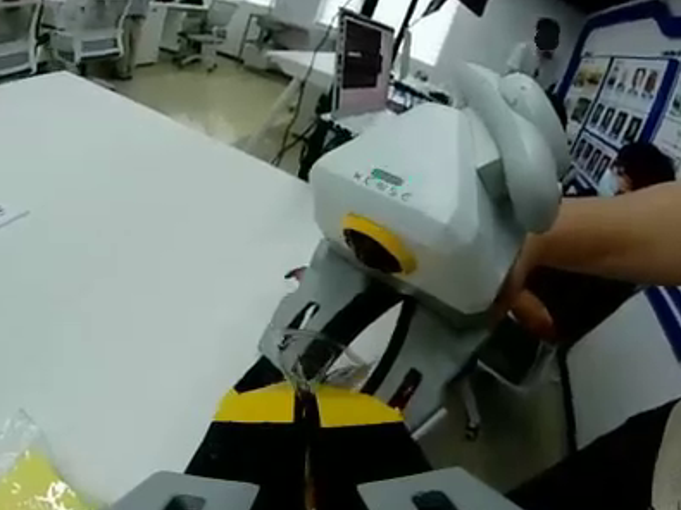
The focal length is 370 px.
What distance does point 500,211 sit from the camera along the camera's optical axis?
112 millimetres

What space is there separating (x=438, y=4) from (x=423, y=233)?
1.69 m

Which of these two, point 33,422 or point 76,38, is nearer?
point 33,422

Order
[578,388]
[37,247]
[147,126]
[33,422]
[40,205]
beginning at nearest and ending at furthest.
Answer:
1. [33,422]
2. [37,247]
3. [40,205]
4. [147,126]
5. [578,388]

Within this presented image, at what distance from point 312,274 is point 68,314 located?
31.2 cm

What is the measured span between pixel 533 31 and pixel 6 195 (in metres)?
4.79

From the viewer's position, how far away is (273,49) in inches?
165.20

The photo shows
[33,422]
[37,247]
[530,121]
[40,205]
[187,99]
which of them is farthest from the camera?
[187,99]

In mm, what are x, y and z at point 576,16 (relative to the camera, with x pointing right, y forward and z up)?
(2959, 2989, 2699)

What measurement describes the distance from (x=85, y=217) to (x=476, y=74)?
507mm

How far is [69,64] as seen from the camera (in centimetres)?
198.4

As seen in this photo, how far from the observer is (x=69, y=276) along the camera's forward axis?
34.1 cm

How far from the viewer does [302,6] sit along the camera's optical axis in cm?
389.1

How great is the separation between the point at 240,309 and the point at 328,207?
329mm

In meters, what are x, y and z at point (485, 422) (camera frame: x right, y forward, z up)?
(0.656, 1.424, -0.761)

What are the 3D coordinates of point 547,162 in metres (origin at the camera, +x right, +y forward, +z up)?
(0.061, 0.092, 0.025)

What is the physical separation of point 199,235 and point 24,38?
2398 mm

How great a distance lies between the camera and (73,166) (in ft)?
1.59

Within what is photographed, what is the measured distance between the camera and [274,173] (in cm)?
71.0

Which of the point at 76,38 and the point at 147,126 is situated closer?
the point at 147,126

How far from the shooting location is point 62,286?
0.33m

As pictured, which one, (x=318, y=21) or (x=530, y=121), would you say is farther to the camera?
(x=318, y=21)

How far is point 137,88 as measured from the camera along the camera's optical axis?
9.138 ft
